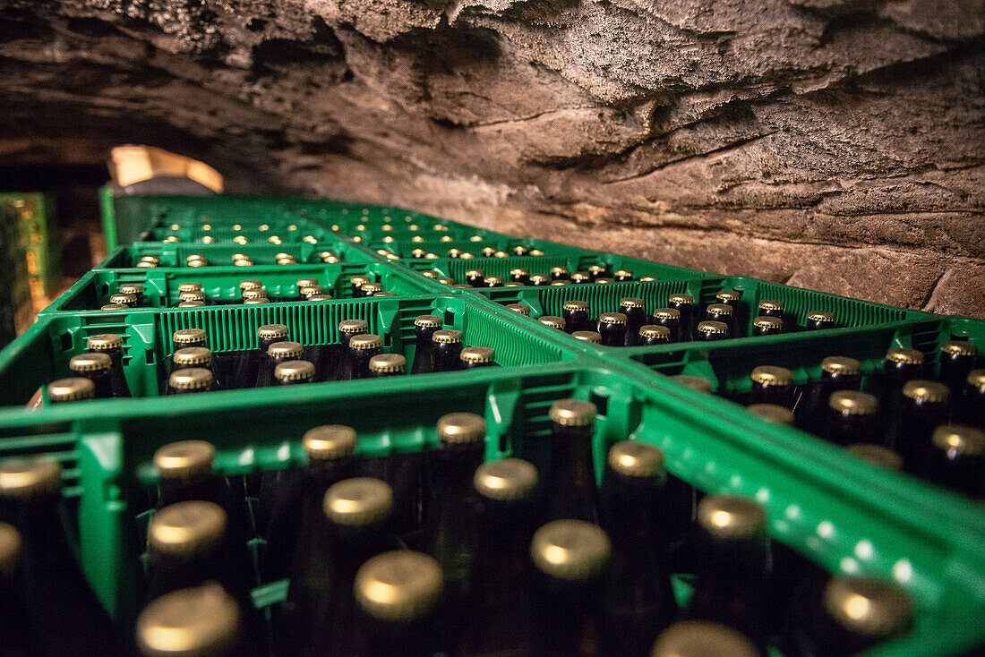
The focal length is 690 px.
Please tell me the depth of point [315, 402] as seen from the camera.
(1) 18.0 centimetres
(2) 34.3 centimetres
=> 2
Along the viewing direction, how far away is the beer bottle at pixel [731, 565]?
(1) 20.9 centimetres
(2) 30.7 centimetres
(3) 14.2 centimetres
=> 2
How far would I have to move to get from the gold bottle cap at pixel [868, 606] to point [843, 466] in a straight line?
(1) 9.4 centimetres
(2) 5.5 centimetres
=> 2
